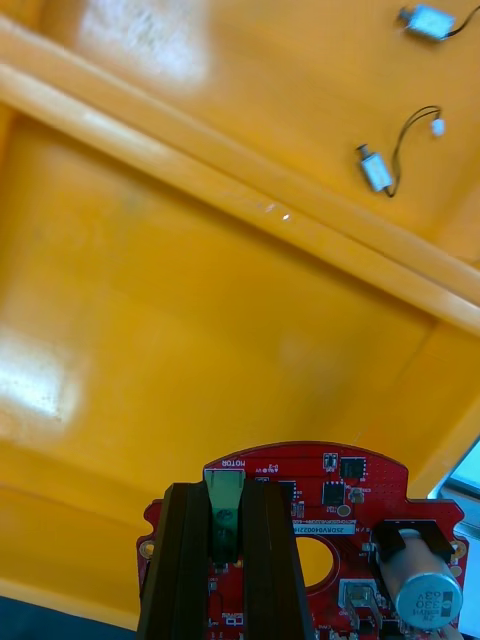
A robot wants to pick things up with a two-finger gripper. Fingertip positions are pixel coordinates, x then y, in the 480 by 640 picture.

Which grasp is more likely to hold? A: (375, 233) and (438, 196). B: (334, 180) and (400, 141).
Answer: B

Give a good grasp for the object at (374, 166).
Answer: [[348, 187], [396, 156]]

